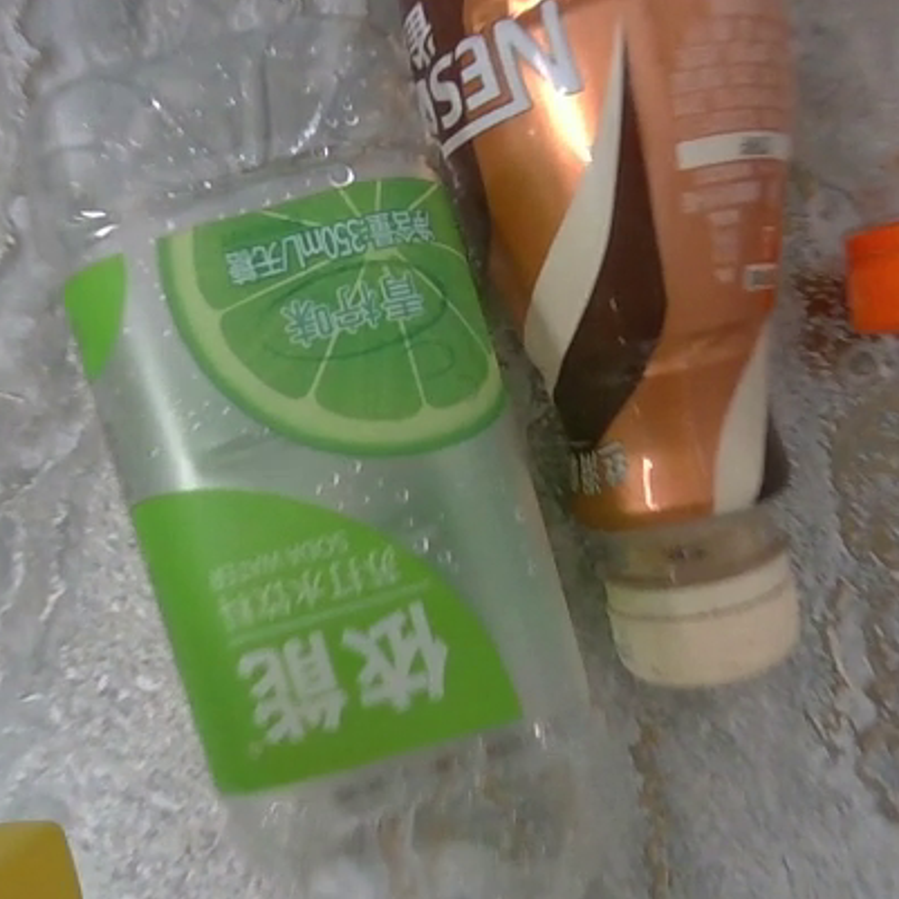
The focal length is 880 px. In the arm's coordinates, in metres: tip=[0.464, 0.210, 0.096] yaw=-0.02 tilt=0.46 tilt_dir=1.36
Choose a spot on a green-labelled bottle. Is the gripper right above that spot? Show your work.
Green-labelled bottle: pixel (341, 660)
Going straight down, the gripper lands at: (491, 793)
Gap right in the image ≈ -0.019 m
Gap up in the image ≈ 0.019 m
Image right, in the arm's axes = (cos(yaw), sin(yaw)) = (cos(-0.02), sin(-0.02)) = (1.000, -0.020)
Image up, in the arm's axes = (-sin(yaw), cos(yaw)) = (0.020, 1.000)
Move = gap right · image right + gap up · image up = -0.019 · (1.000, -0.020) + 0.019 · (0.020, 1.000) = (-0.019, 0.019) m
New position = tip + move = (0.464, 0.210) + (-0.019, 0.019) = (0.445, 0.229) m
Length of the move = √((-0.019)² + 0.019²) = 0.027 m
Lined up (within 0.02 m)? 0.027 ≥ 0.02, so no
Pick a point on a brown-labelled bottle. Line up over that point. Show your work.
Brown-labelled bottle: pixel (642, 279)
Going straight down, the gripper lands at: (491, 793)
Gap right in the image ≈ 0.023 m
Gap up in the image ≈ 0.069 m
Image right, in the arm's axes = (cos(yaw), sin(yaw)) = (cos(-0.02), sin(-0.02)) = (1.000, -0.020)
Image up, in the arm's axes = (-sin(yaw), cos(yaw)) = (0.020, 1.000)
Move = gap right · image right + gap up · image up = 0.023 · (1.000, -0.020) + 0.069 · (0.020, 1.000) = (0.024, 0.069) m
New position = tip + move = (0.464, 0.210) + (0.024, 0.069) = (0.488, 0.279) m
Length of the move = √(0.024² + 0.069²) = 0.073 m
Lined up before moving (within 0.02 m)? 0.073 ≥ 0.02, so no
